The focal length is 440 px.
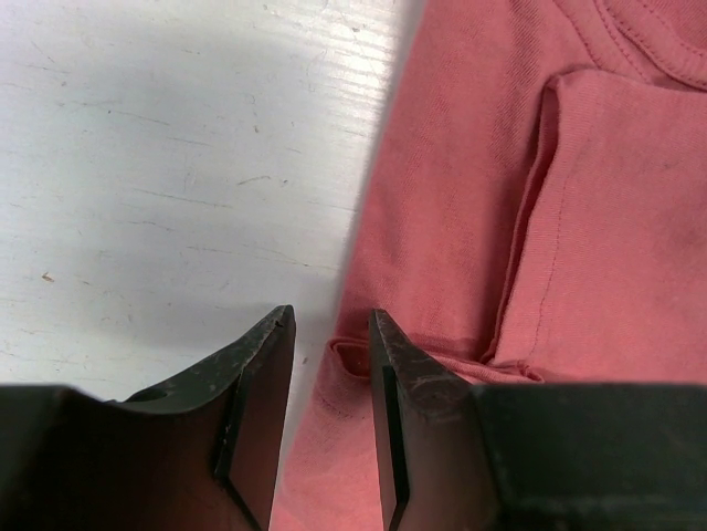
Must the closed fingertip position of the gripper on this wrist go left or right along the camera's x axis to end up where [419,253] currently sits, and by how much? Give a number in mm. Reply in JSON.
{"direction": "right", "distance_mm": 32}

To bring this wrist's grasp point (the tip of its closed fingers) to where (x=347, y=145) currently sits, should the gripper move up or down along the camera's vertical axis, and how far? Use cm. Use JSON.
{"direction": "up", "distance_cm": 5.7}

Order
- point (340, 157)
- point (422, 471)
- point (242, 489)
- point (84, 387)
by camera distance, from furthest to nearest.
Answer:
point (84, 387) → point (340, 157) → point (242, 489) → point (422, 471)

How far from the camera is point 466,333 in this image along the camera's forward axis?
167 mm

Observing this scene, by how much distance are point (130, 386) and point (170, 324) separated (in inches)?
1.27

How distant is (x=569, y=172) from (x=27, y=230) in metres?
0.176

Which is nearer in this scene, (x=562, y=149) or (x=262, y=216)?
(x=562, y=149)

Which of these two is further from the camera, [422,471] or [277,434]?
[277,434]

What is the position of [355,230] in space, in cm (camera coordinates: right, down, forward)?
(0.3, -1.4, 15.3)

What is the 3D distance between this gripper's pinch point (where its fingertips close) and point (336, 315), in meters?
0.015

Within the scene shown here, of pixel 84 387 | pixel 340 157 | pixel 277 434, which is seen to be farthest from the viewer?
pixel 84 387

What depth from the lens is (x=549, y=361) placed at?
0.553 ft

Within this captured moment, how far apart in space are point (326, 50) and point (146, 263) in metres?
0.092

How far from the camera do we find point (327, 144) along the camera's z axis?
0.464 ft

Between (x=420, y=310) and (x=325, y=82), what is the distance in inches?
3.37

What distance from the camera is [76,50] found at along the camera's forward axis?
12.4 cm

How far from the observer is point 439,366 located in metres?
0.093

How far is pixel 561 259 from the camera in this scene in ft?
0.490

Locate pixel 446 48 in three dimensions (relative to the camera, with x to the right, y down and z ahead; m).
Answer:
(0.030, -0.066, 0.128)

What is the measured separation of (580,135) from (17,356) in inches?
8.11

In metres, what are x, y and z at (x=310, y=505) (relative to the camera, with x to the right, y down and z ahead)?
(-0.015, 0.101, 0.185)

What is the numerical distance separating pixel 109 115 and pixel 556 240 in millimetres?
149

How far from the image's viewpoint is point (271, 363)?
0.106 m

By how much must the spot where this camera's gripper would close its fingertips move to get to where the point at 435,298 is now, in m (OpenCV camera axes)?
(0.039, -0.006, 0.012)

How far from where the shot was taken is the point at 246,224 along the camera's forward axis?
0.486 feet

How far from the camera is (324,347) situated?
169 millimetres
